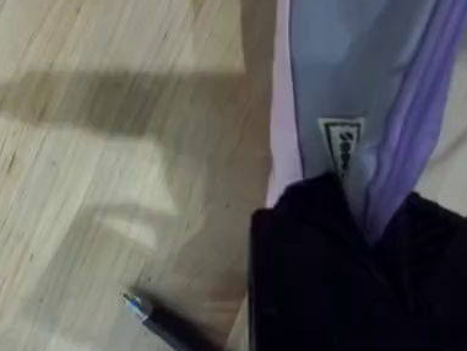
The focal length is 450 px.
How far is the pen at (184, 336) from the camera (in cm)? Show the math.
Actual size ≈ 1.8 cm
Edges: (174, 350), (194, 324)
Apparent size = √((194 − 174)² + (350 − 324)²) = 33 px
Depth = focal length × actual size ÷ apparent size = 450 × 1.8 ÷ 33 = 24.5 cm
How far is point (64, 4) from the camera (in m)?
0.237
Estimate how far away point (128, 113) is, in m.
0.245
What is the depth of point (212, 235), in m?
0.256
